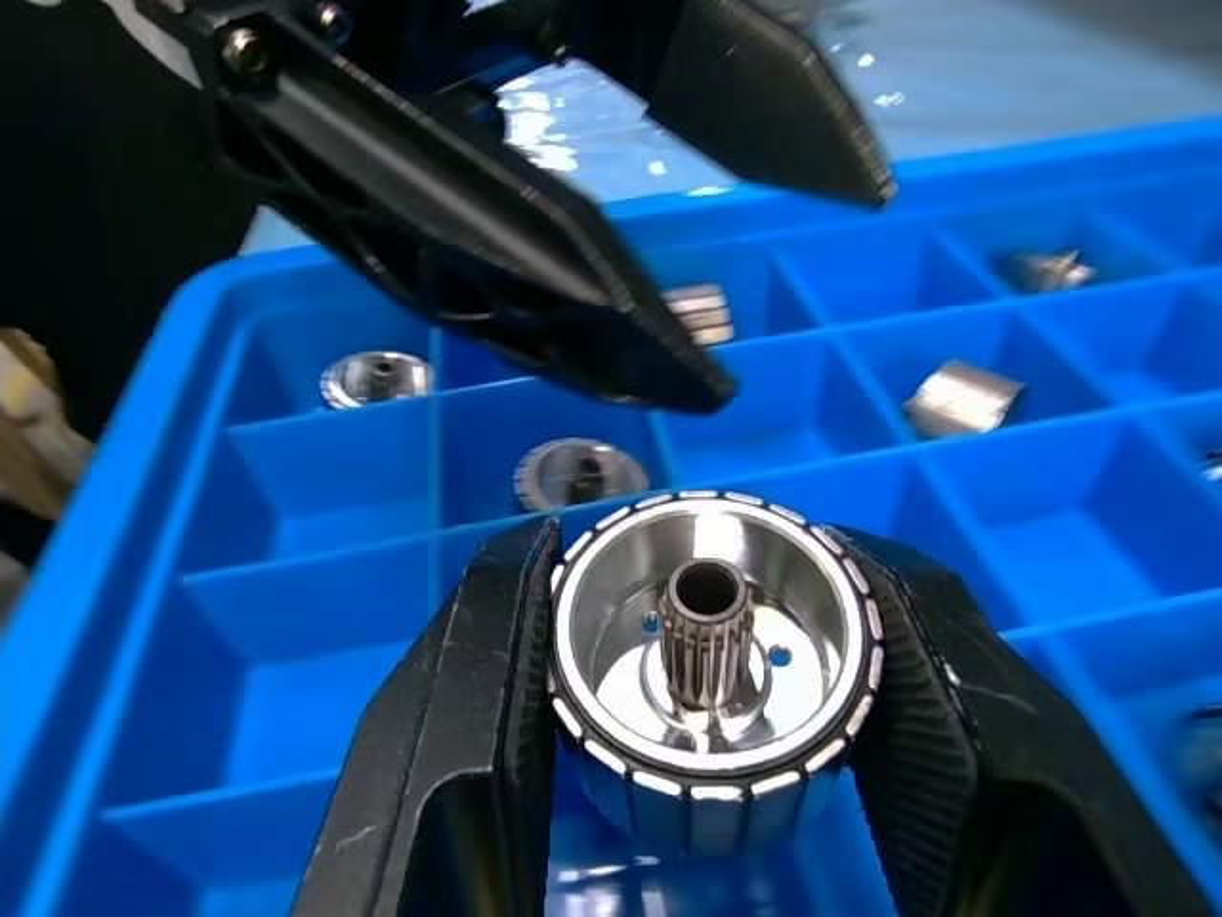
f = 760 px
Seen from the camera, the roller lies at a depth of 0.08m.
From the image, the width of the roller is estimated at 0.03m.
